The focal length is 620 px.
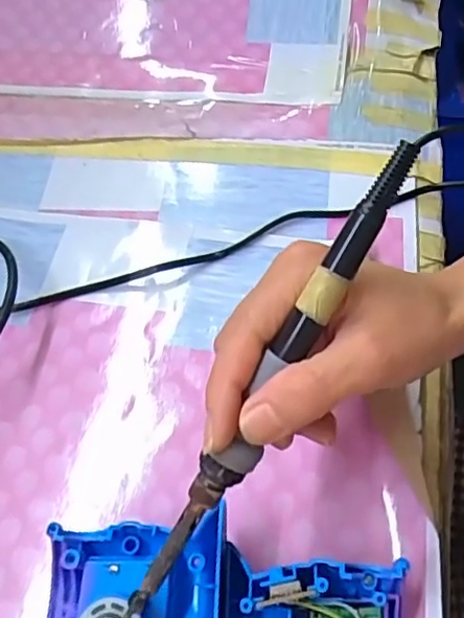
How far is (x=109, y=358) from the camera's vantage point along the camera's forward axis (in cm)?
36.9

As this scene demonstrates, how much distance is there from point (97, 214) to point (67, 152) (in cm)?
6.2

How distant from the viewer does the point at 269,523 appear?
317 millimetres

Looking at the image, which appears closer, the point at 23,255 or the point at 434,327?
the point at 434,327

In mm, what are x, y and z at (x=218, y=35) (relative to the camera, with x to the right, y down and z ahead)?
(-11, -206, 451)

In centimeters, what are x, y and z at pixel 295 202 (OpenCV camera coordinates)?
(3.9, -6.7, 38.4)

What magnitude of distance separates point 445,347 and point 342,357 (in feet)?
0.17

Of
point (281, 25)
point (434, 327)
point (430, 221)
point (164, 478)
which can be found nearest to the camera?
point (434, 327)

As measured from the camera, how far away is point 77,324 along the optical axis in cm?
38.1

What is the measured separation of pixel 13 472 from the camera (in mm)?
354

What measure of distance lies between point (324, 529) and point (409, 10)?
1.182ft

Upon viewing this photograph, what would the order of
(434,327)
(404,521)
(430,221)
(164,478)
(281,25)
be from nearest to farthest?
(434,327)
(404,521)
(164,478)
(430,221)
(281,25)

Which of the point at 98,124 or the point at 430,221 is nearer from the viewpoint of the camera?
the point at 430,221

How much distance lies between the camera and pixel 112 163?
1.391 feet

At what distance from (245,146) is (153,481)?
21.3 centimetres

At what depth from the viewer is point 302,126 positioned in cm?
40.8

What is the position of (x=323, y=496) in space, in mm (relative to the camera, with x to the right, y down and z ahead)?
(45, 90, 317)

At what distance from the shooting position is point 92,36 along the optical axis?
1.540 feet

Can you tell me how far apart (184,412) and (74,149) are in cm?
20.6

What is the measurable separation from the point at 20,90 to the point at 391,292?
353mm

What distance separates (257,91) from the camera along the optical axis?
435 mm

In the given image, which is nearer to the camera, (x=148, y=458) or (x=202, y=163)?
(x=148, y=458)

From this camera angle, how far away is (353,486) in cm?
31.4
